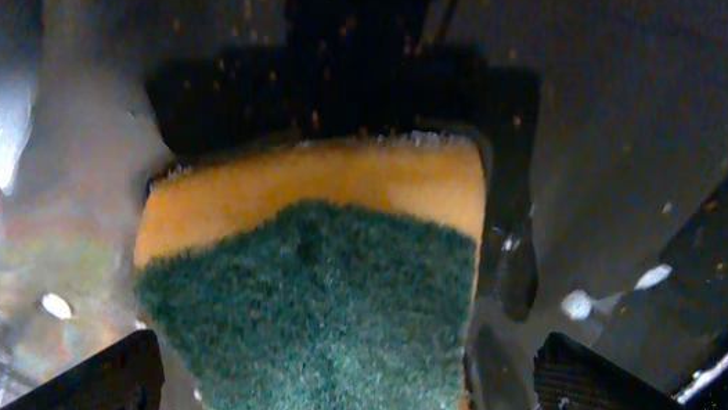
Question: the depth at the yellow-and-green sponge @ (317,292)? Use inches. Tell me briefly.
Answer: 3.0 inches from the camera.

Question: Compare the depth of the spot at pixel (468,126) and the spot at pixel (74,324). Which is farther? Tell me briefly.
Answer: The spot at pixel (74,324) is deeper.

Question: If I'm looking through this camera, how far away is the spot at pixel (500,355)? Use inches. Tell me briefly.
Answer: About 4.3 inches from the camera.

